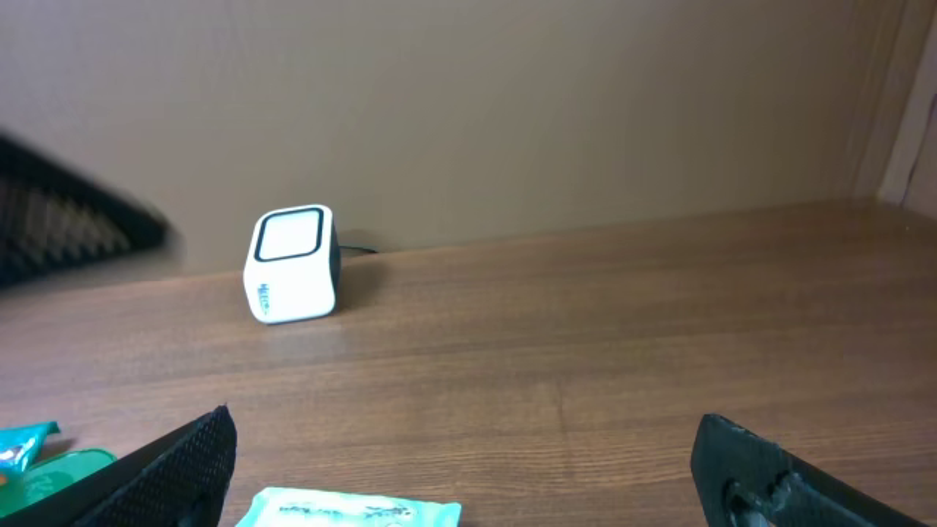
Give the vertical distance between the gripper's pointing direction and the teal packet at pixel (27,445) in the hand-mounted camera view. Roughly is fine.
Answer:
20 cm down
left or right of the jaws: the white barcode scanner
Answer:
left
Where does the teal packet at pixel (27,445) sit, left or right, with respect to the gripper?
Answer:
left
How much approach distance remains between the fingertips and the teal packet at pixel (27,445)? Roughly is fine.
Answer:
about 19 cm
